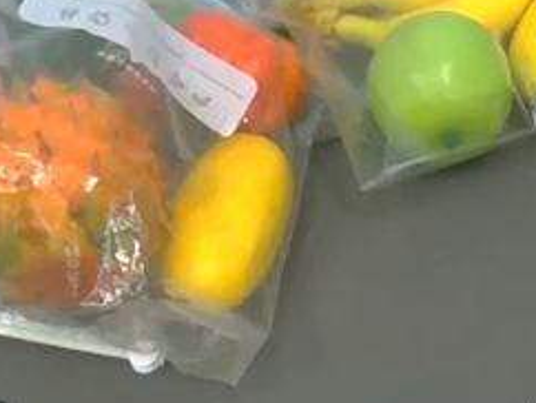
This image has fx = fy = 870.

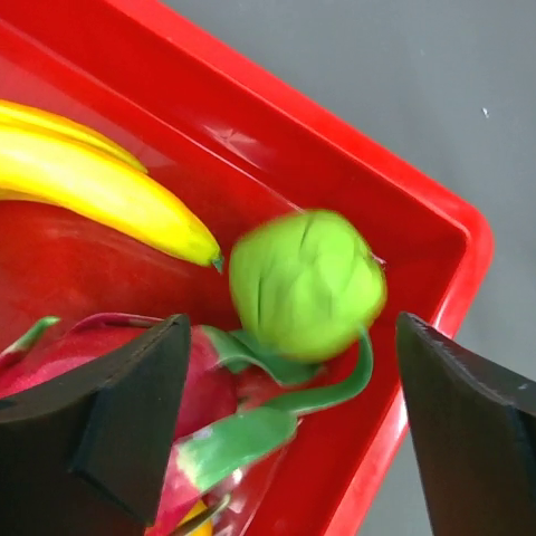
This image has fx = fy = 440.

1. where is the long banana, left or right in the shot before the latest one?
right
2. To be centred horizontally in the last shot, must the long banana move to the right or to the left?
right
